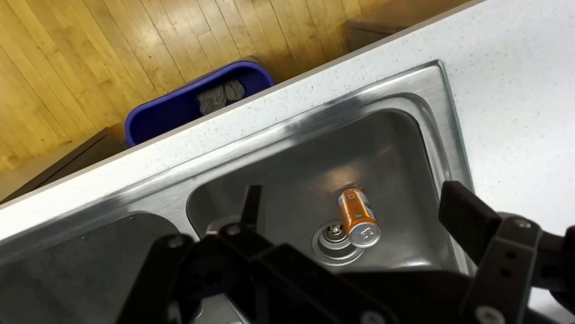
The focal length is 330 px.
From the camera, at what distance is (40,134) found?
1.32m

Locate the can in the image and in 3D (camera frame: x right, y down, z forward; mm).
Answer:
(357, 209), at (116, 88, 567)

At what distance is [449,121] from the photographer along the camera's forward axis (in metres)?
0.44

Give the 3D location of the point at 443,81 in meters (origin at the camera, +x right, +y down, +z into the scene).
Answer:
(0.195, -0.099, 0.420)

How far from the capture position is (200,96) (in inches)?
46.18

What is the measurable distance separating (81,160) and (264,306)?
1.18 m

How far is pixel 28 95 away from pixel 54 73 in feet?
0.47

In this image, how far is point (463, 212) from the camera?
138mm

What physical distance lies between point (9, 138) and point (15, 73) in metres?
0.28

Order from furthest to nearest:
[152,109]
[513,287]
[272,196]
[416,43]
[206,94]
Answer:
[206,94] → [152,109] → [272,196] → [416,43] → [513,287]

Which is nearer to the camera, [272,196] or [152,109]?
[272,196]

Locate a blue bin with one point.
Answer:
(157,117)

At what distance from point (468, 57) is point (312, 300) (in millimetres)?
435

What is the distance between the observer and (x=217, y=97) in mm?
1179

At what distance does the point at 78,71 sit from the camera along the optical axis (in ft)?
4.04

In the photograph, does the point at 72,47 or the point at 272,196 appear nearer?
the point at 272,196

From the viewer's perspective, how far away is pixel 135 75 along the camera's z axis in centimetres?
125.0

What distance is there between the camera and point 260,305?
9.6 centimetres

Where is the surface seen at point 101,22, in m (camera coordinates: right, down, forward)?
(-0.672, -0.484, 1.168)
